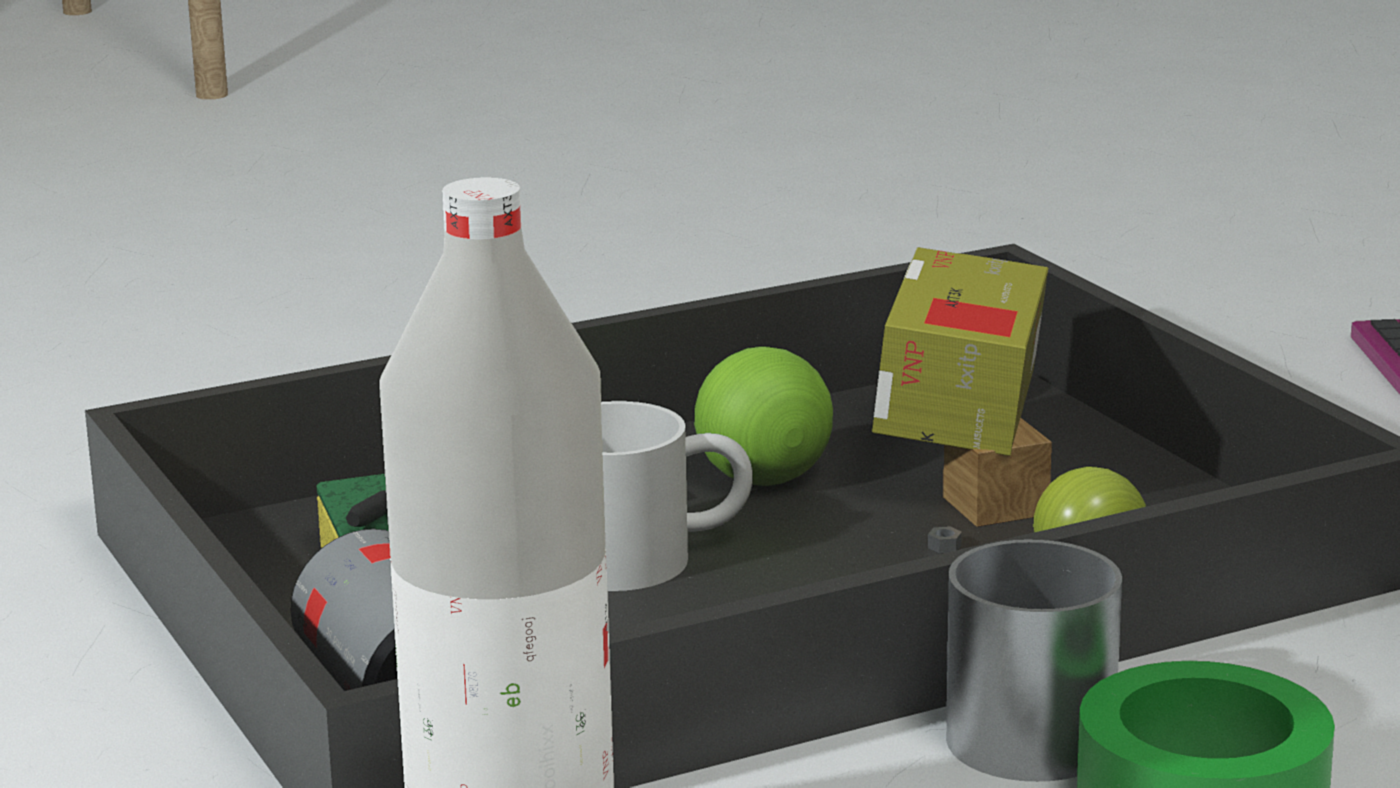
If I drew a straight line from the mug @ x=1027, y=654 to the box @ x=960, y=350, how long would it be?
Straight-line distance, the mug @ x=1027, y=654 to the box @ x=960, y=350: 0.29 metres.
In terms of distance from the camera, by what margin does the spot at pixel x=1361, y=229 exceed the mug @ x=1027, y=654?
The depth of the spot at pixel x=1361, y=229 minus the depth of the mug @ x=1027, y=654 comes out to 0.78 metres.
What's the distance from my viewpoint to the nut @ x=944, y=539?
In this image, the depth of the nut @ x=944, y=539 is roughly 1.49 metres.
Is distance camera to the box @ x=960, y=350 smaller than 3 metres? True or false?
true
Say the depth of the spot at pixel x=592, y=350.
In this image, the depth of the spot at pixel x=592, y=350 is roughly 1.63 metres.
